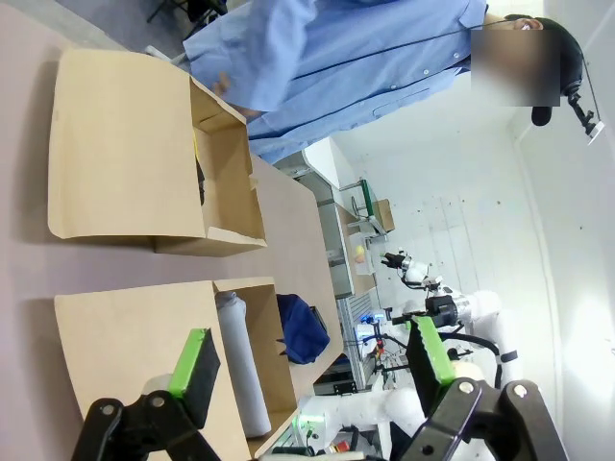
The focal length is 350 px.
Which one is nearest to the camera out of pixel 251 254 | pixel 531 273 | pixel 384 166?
pixel 251 254

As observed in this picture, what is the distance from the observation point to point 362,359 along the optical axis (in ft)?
7.66

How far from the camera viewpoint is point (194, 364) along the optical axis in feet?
0.36

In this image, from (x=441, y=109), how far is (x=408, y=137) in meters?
0.56

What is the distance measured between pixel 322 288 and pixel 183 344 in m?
0.79

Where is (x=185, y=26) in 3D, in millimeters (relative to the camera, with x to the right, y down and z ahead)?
(-818, -1411, 1959)

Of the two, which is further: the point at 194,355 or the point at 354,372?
the point at 354,372

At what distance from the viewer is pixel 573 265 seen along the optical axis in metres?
2.67

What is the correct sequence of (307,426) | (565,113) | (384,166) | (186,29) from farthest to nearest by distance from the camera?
(384,166)
(565,113)
(186,29)
(307,426)

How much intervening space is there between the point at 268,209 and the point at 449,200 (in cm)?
325.7

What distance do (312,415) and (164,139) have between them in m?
0.93

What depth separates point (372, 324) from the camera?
2.60 metres

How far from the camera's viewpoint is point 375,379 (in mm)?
2576

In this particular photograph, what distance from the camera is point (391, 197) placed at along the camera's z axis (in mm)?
3835

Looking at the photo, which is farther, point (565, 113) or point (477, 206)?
point (477, 206)

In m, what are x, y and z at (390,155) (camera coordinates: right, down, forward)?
(0.969, -0.936, 3.907)

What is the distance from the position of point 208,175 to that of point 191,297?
294 millimetres

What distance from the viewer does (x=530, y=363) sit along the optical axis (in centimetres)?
305.3

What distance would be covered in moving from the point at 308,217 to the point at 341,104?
0.47m

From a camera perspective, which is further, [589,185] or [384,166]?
[384,166]

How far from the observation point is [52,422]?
8.78 inches

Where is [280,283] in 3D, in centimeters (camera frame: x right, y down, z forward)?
(-6.2, 11.1, 79.7)

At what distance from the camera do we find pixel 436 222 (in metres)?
3.63
